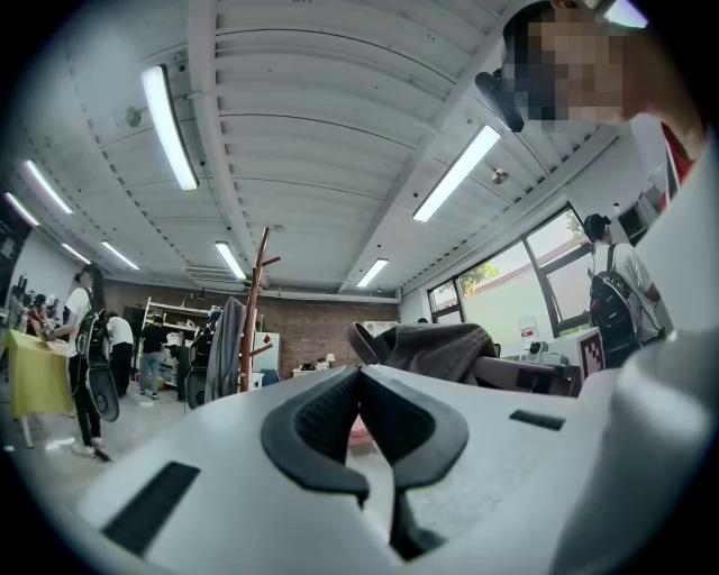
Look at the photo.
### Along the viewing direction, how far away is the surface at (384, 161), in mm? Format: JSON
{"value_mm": 1469}

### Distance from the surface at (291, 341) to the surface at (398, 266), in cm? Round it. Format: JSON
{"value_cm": 300}

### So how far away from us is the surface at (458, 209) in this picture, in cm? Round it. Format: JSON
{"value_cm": 204}

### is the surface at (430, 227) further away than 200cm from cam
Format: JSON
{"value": true}

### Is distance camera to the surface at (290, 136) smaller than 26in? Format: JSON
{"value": false}

